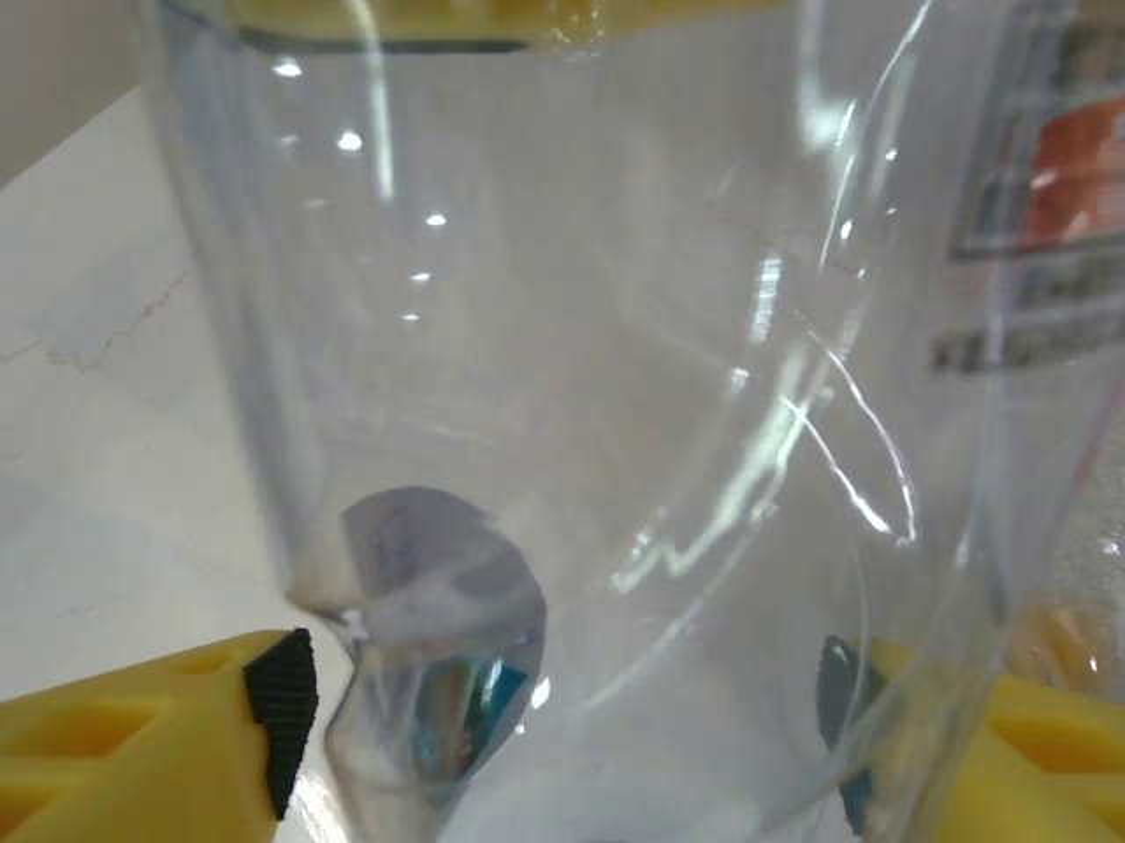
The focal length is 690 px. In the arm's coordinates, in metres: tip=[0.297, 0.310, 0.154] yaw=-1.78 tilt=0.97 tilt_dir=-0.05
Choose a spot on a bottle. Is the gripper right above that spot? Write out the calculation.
Bottle: at (580, 441)
Where the gripper would land: (666, 732)
Offset right in the picture ≈ -0.027 m
Offset up in the picture ≈ 0.103 m
Picture right, in the arm's axes = (cos(yaw), sin(yaw)) = (cos(-1.78), sin(-1.78)) = (-0.208, -0.978)
Picture up, in the arm's axes = (-sin(yaw), cos(yaw)) = (0.978, -0.208)
Move = offset right × picture right + offset up × picture up = -0.027 × (-0.208, -0.978) + 0.103 × (0.978, -0.208) = (0.106, 0.005) m
Target = tip + move = (0.297, 0.310) + (0.106, 0.005) = (0.403, 0.315) m
Length of the move = √(0.106² + 0.005²) = 0.106 m
Lined up (within 0.02 m)? 0.106 ≥ 0.02, so no
